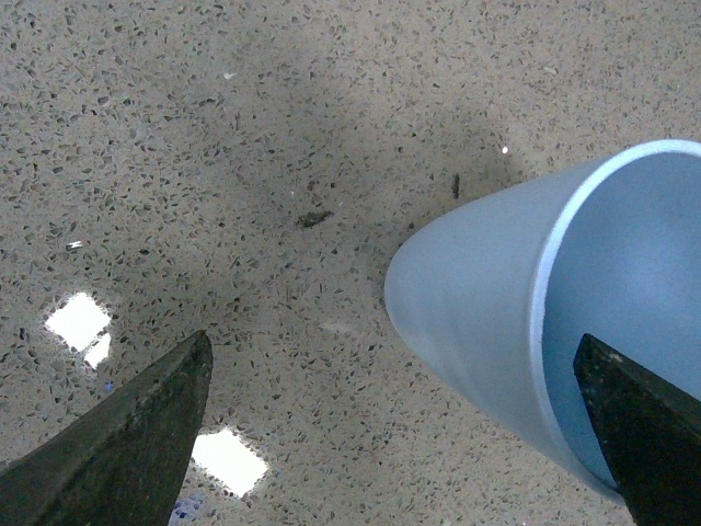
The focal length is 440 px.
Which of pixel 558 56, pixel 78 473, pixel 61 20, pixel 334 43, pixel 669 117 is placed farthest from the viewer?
pixel 669 117

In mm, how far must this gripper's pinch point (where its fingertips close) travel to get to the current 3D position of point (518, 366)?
29

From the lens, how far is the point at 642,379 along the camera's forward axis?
0.270 ft

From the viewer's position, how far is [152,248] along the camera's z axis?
0.153 meters

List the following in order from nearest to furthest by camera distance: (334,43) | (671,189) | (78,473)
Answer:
(78,473) → (671,189) → (334,43)

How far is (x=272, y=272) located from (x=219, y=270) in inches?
0.76

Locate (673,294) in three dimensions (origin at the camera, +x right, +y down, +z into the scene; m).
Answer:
(0.096, 0.007, 0.129)

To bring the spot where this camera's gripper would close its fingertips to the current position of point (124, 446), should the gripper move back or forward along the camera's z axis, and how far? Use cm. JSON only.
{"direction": "back", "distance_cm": 3.3}

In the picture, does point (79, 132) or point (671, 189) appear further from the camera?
point (79, 132)

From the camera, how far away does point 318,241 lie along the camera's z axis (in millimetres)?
173

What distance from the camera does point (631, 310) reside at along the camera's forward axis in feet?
0.459

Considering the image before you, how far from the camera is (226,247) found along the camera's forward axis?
16.1cm

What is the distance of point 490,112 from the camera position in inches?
7.95

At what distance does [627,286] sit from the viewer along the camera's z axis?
141 millimetres

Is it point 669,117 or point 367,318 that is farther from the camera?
point 669,117

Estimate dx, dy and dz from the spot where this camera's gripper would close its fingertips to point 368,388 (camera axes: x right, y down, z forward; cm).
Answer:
(-0.1, 2.8, 7.9)

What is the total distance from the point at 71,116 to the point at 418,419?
17.4 cm

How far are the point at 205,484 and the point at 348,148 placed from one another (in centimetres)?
14.0

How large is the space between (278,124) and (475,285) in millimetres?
106

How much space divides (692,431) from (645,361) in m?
0.068

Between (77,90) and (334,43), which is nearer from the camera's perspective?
(77,90)

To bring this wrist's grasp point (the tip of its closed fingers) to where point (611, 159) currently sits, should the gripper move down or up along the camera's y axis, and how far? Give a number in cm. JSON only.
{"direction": "up", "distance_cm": 4.2}

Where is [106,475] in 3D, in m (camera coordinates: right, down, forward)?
(-0.037, 0.031, 0.065)

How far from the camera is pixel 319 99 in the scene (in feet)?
0.571

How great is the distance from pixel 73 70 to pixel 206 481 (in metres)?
0.150

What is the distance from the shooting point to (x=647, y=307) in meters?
0.135

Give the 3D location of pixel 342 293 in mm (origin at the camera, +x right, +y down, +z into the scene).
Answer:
(-3, 9, 176)
